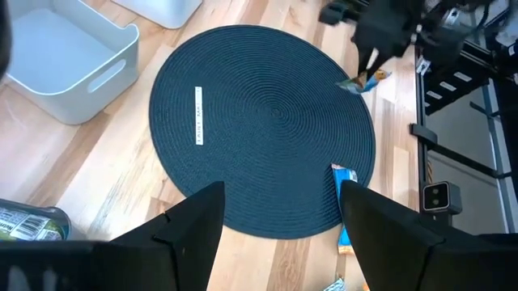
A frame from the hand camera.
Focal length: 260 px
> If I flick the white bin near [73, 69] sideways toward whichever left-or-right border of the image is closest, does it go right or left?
left
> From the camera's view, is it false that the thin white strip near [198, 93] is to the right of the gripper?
yes
